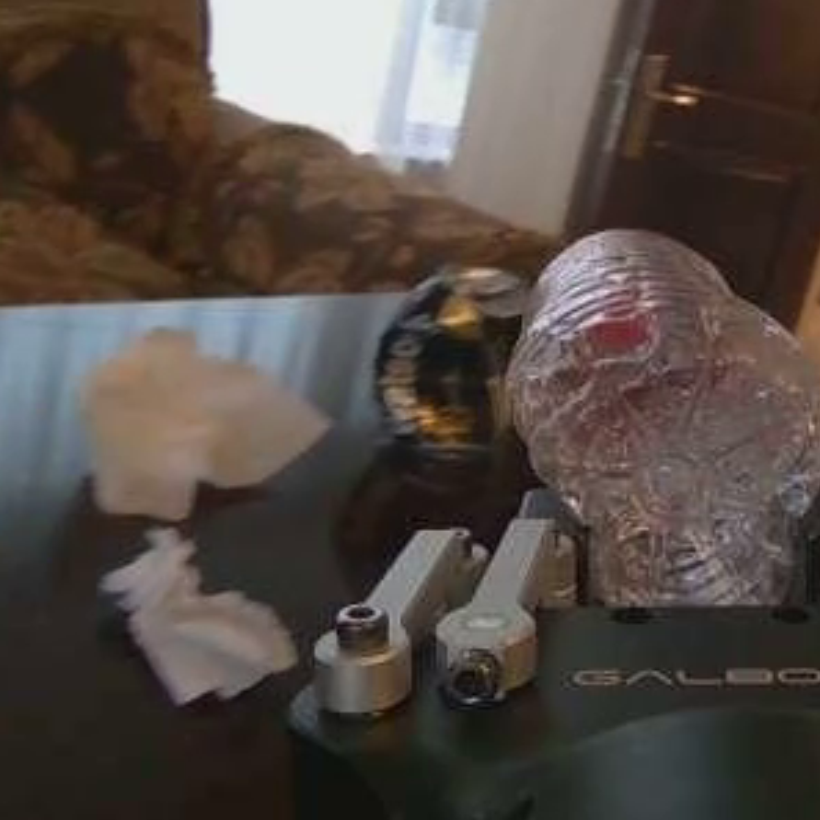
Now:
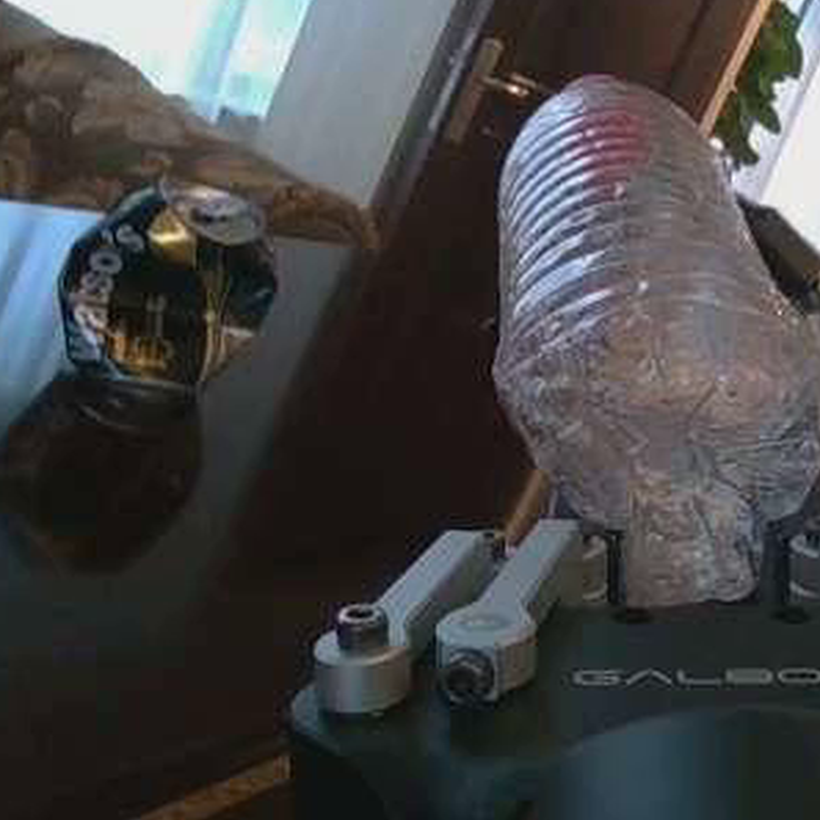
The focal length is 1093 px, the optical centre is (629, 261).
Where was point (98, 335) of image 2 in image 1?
[408, 412]
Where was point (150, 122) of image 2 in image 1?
[361, 191]
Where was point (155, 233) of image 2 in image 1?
[444, 317]
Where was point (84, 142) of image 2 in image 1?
[309, 218]
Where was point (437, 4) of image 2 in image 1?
[596, 29]
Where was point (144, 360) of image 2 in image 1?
[448, 428]
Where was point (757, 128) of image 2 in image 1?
out of view
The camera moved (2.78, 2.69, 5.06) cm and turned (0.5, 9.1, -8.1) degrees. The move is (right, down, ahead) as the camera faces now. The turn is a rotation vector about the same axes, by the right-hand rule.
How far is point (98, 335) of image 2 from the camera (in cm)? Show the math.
In image 1: (408, 412)
Lens distortion: small
With the camera's turn undone = (408, 412) rotated by (-0.5, -9.1, 8.1) degrees = (199, 382)
Parallax in x = 199 - 98 = 101 px
Pixels from centre = 199 - 629 = -430 px
Depth = (focal length * move right - pixels from centre * move ahead) / parallax = (1093 * 2.78 - (-430) * 5.06) / 101 = (3038.54 - (-2175.8)) / 101 = 5214.34 / 101 = 51.6 cm
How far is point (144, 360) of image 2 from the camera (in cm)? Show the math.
In image 1: (448, 428)
Lens distortion: small
With the camera's turn undone = (448, 428) rotated by (-0.5, -9.1, 8.1) degrees = (240, 404)
Parallax in x = 240 - 144 = 96 px
Pixels from centre = 240 - 629 = -389 px
Depth = (focal length * move right - pixels from centre * move ahead) / parallax = (1093 * 2.78 - (-389) * 5.06) / 96 = (3038.54 - (-1968.34)) / 96 = 5006.88 / 96 = 52.2 cm
